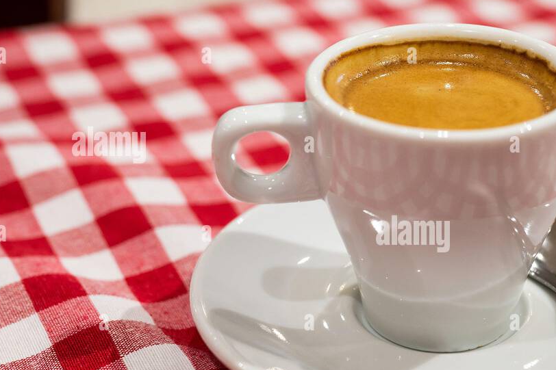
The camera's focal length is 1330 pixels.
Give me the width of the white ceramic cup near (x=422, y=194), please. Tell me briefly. The white ceramic cup near (x=422, y=194): about 73 millimetres.
